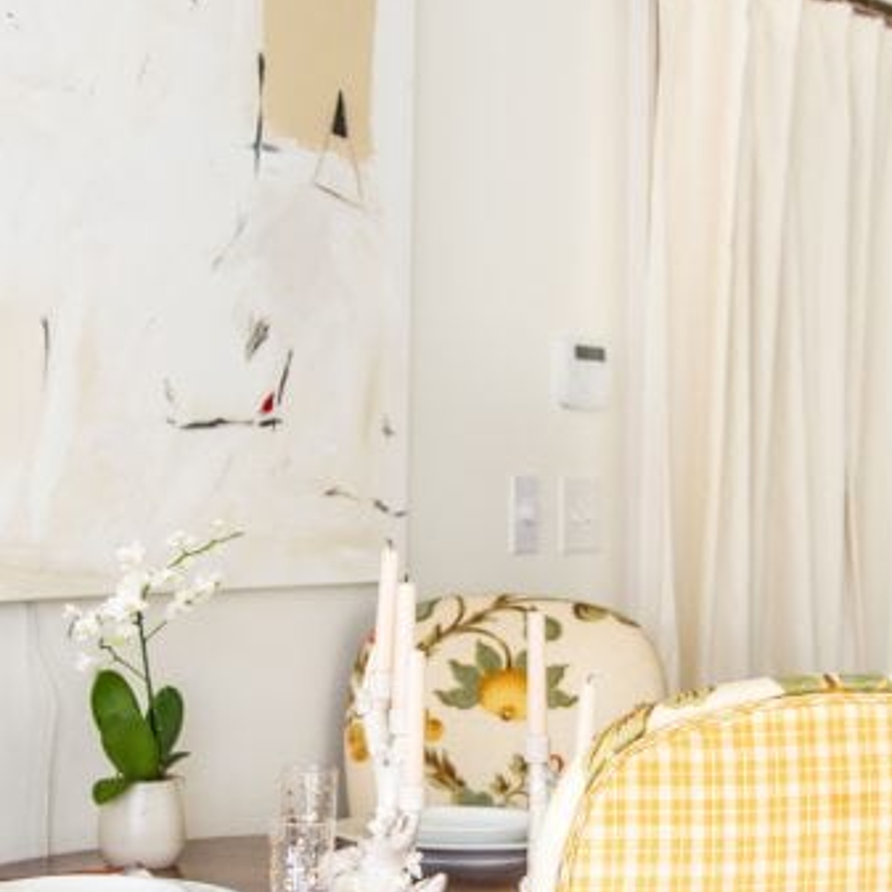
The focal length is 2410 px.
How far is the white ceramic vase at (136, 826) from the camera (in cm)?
265.4
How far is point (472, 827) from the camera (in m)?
2.801
